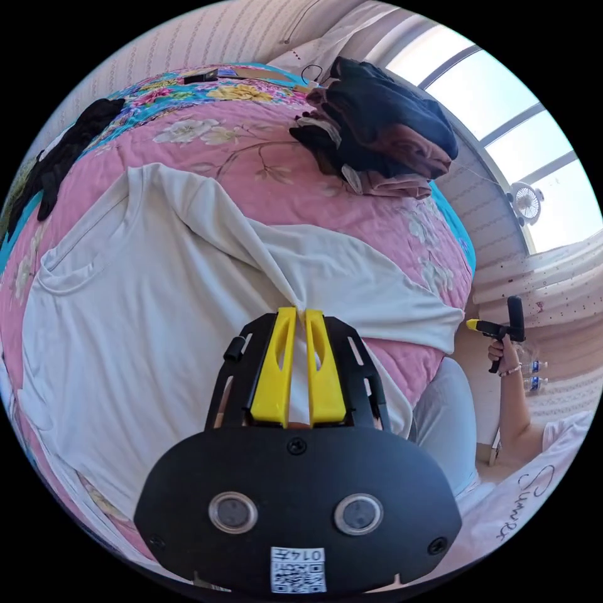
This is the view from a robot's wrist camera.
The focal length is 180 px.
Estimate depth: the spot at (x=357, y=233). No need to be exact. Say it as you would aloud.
thirty centimetres
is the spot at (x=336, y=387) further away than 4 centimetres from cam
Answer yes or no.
yes
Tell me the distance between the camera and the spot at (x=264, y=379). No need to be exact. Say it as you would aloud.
seven centimetres
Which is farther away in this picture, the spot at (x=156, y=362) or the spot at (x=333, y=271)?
the spot at (x=333, y=271)
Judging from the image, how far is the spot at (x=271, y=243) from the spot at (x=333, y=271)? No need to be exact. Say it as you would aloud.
ten centimetres
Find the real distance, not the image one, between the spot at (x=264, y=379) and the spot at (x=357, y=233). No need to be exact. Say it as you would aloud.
thirty-one centimetres
